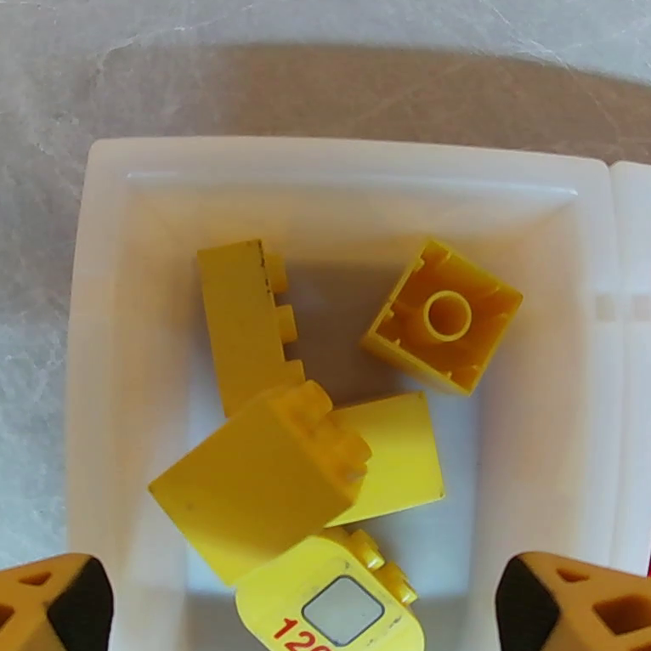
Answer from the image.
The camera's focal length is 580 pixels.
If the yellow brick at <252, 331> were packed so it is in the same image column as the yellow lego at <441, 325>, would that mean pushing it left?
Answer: no
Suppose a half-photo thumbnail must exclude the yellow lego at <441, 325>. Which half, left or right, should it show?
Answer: left
